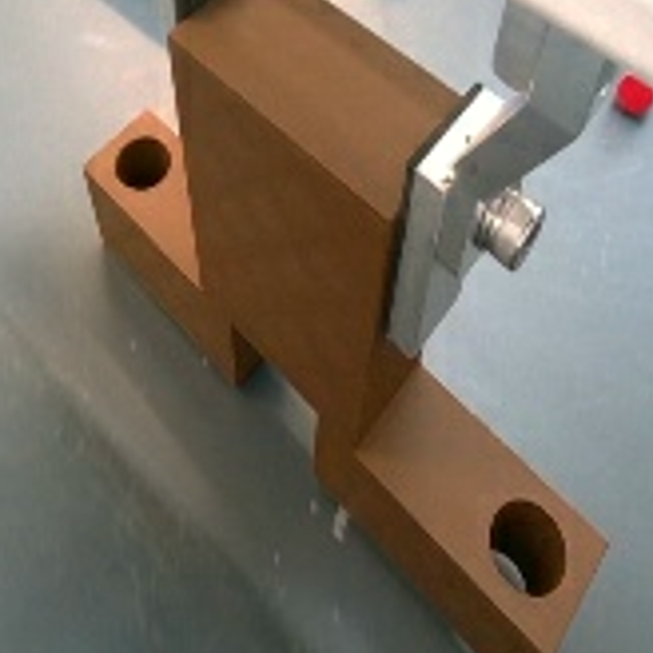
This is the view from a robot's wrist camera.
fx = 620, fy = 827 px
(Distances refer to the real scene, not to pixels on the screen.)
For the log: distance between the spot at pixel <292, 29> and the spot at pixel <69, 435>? 4.4 inches.
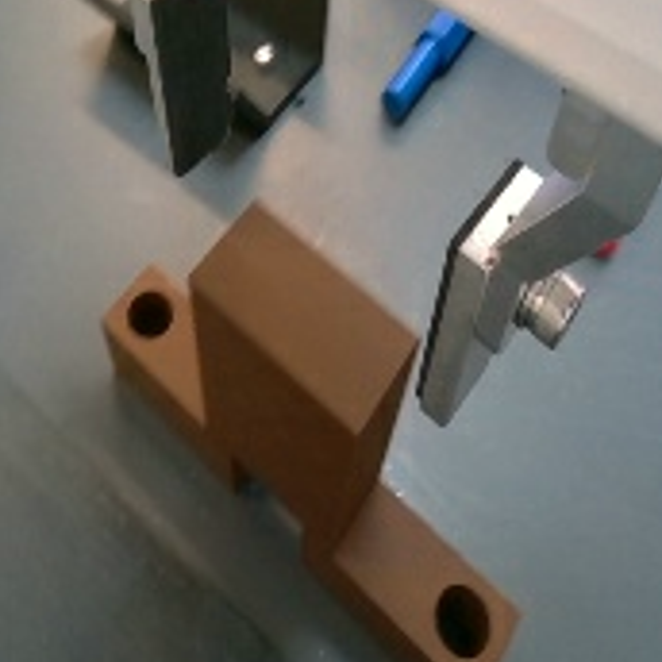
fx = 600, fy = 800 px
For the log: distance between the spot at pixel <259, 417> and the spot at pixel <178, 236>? 5.5 inches.
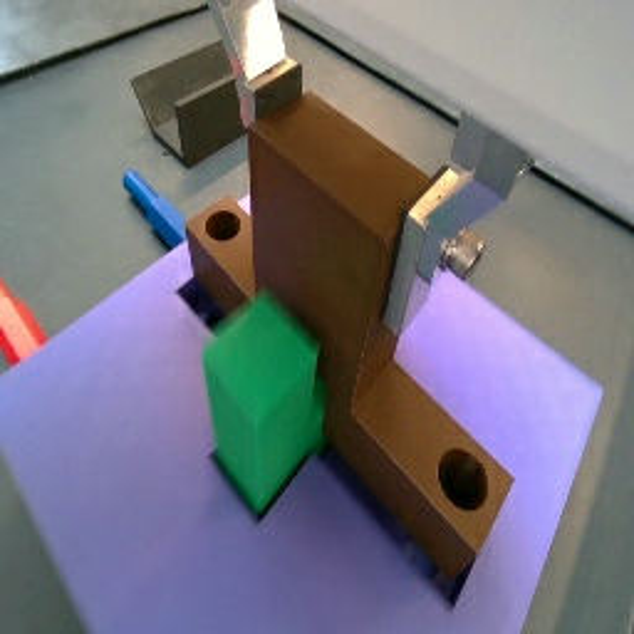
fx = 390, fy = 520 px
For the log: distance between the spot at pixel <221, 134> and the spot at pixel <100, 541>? 12.1 inches.
